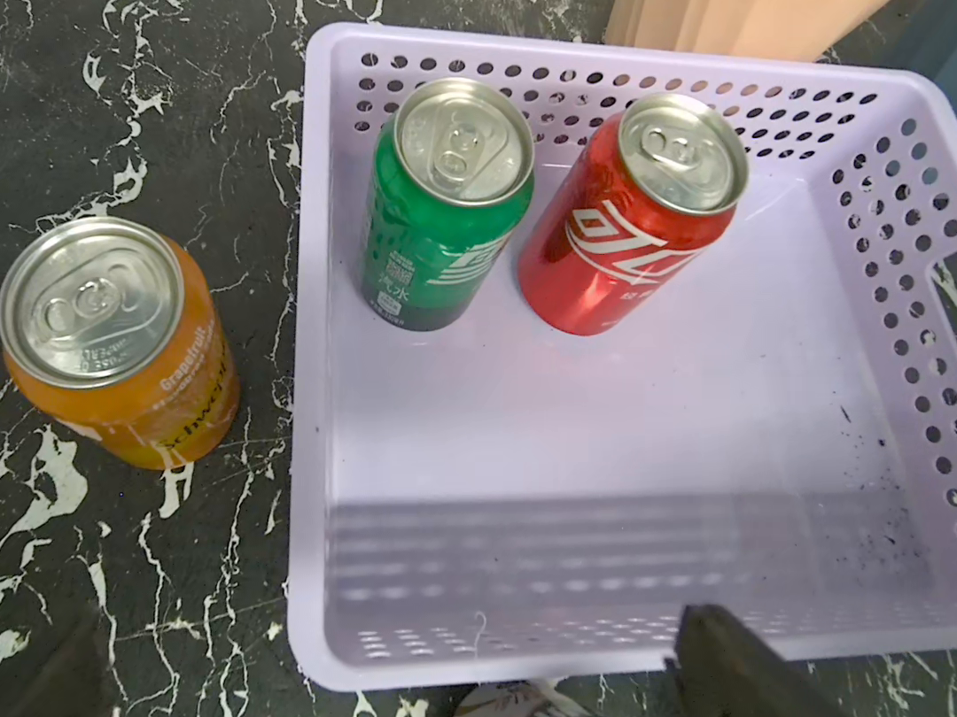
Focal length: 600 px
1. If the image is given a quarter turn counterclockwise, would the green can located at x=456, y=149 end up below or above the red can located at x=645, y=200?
Below
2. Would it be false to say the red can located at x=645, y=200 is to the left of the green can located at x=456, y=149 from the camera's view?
Yes
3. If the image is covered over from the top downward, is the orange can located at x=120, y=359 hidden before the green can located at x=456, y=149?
No
